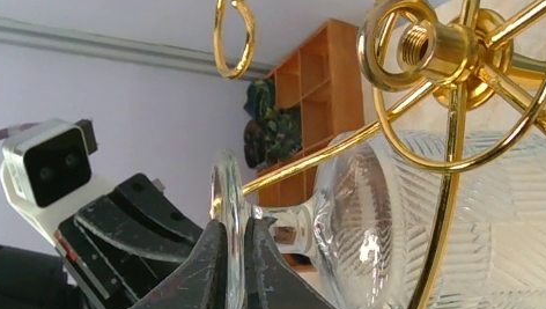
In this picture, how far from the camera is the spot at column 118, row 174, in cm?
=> 80.9 centimetres
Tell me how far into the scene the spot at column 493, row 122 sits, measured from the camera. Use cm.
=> 49.9 centimetres
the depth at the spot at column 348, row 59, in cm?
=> 71.6 centimetres
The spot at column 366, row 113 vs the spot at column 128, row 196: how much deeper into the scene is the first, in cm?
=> 40.0 centimetres
